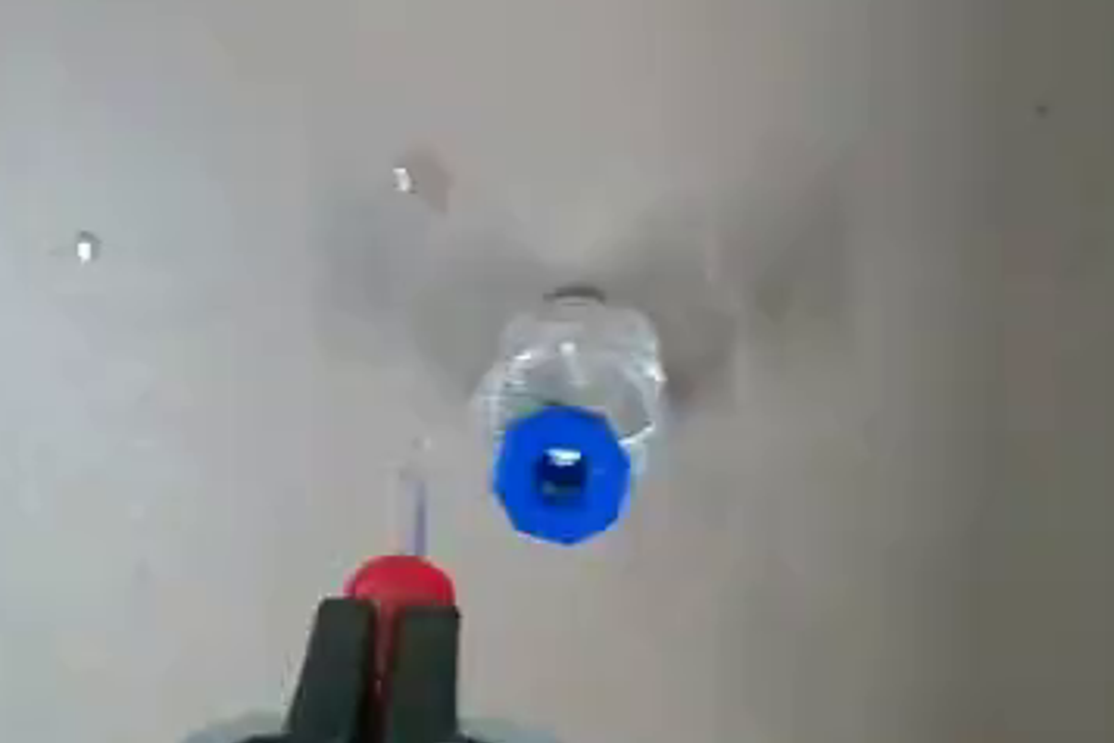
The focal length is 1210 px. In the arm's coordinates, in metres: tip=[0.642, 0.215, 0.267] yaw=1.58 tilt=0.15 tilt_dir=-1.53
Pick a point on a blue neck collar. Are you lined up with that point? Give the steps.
Blue neck collar: at (553, 472)
Where the gripper would land: (543, 328)
Gap right in the image: about 0.008 m
Gap up in the image: about -0.028 m
Image right, in the arm's axes = (cos(yaw), sin(yaw)) = (cos(1.58), sin(1.58)) = (-0.009, 1.000)
Image up, in the arm's axes = (-sin(yaw), cos(yaw)) = (-1.000, -0.009)
Move = gap right * image right + gap up * image up = 0.008 * (-0.009, 1.000) + (-0.028) * (-1.000, -0.009) = (0.028, 0.008) m
Goal = tip + move = (0.642, 0.215) + (0.028, 0.008) = (0.670, 0.223) m
Distance to move = sqrt(0.028^2 + 0.008^2) = 0.029 m
Lined up (within 0.02 m)? 0.029 >= 0.02, so no
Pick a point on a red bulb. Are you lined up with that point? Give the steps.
Red bulb: at (394, 579)
Where the gripper would land: (543, 328)
Gap right in the image: about 0.000 m
Gap up in the image: about 0.011 m, ignoring height (the point only appears below the landing spot because of the viewpoint)
Image right, in the arm's axes = (cos(yaw), sin(yaw)) = (cos(1.58), sin(1.58)) = (-0.009, 1.000)
Image up, in the arm's axes = (-sin(yaw), cos(yaw)) = (-1.000, -0.009)
Move = gap right * image right + gap up * image up = 0.000 * (-0.009, 1.000) + 0.011 * (-1.000, -0.009) = (-0.011, 0.000) m
Goal = tip + move = (0.642, 0.215) + (-0.011, 0.000) = (0.631, 0.215) m
Distance to move = sqrt((-0.011)^2 + 0.000^2) = 0.011 m
Lined up (within 0.02 m)? 0.011 < 0.02, so yes
